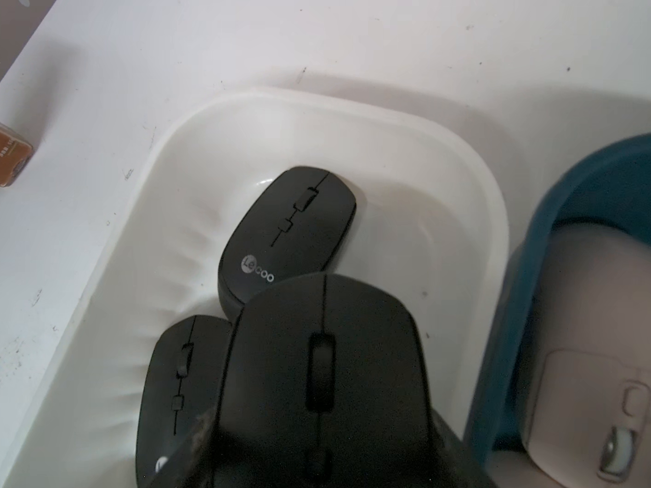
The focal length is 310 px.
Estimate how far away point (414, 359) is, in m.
0.082
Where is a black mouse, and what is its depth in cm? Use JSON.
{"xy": [288, 235], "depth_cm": 16.2}
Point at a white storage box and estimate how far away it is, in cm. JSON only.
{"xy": [426, 241], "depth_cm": 17.2}
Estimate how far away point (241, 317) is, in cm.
8.8
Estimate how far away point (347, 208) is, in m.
0.169
